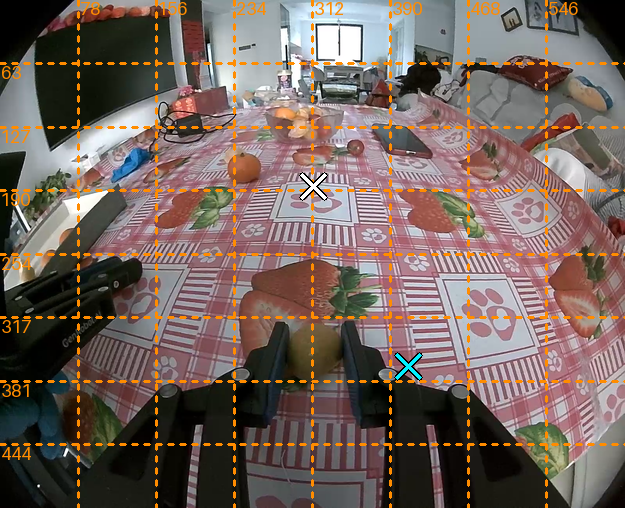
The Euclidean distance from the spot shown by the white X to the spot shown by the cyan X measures 19.0 centimeters.
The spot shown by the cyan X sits 11.3 centimeters from the camera.
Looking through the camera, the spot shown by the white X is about 23.7 centimeters away.
